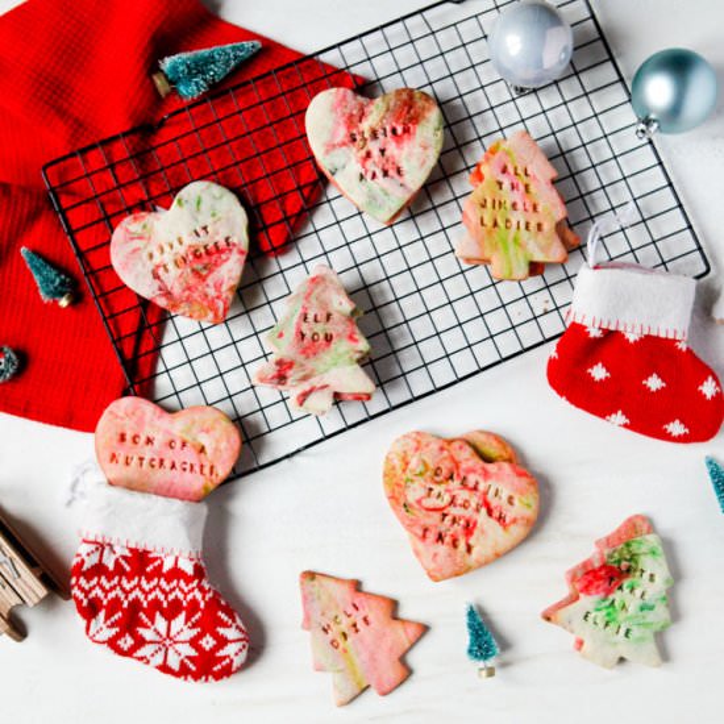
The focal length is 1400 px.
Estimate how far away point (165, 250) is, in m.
0.923
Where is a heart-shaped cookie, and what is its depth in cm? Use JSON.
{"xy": [460, 499], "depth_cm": 93.3}
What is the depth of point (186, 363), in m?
0.950
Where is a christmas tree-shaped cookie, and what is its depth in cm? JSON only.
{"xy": [618, 596], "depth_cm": 93.6}
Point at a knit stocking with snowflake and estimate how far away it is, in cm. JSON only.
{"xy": [153, 586], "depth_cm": 94.3}
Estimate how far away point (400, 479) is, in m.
0.941
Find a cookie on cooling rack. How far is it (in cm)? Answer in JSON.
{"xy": [515, 212], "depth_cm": 91.6}
